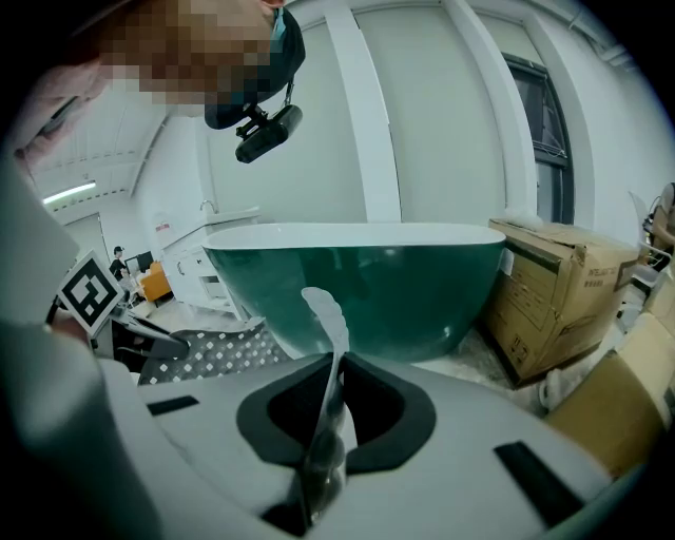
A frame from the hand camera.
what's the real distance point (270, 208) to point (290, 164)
42.4 cm

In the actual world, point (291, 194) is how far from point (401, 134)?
93.4 cm

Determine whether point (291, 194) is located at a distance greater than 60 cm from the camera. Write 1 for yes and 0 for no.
1

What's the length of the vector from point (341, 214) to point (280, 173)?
64.6 cm

